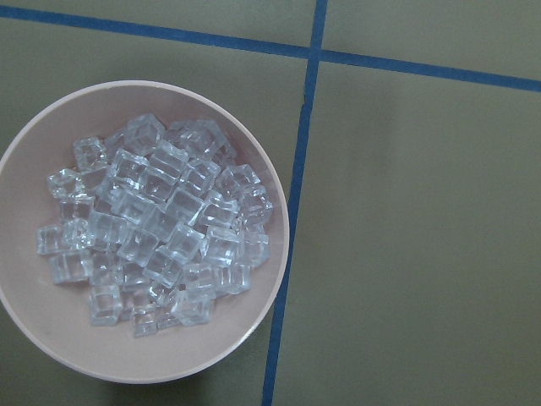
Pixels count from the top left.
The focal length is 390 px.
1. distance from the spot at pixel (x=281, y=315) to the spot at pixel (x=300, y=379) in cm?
6.3cm.
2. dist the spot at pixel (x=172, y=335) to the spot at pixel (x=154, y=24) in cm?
26.7cm.
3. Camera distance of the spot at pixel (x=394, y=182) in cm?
35.7cm.
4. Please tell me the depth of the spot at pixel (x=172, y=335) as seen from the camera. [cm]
31.1cm.
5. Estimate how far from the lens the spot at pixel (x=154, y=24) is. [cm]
34.6cm.
